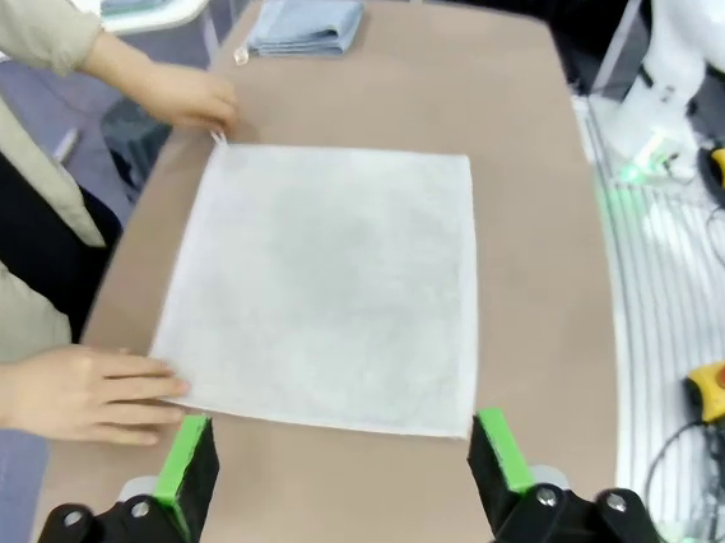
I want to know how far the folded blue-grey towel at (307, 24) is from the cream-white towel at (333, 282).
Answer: 49.6 centimeters
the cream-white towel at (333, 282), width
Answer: 34.3 centimeters
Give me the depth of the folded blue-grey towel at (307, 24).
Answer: 69.8 centimeters
